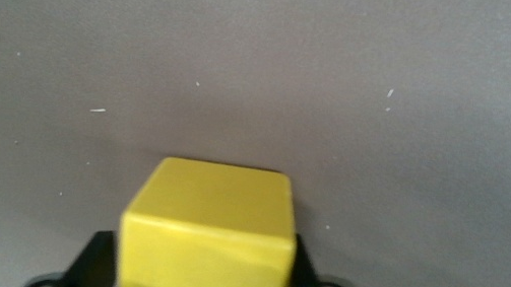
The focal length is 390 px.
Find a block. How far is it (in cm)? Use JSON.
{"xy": [207, 243], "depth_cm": 10.5}
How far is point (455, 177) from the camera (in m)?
0.14
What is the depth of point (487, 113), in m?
0.14
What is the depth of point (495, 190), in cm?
14.2
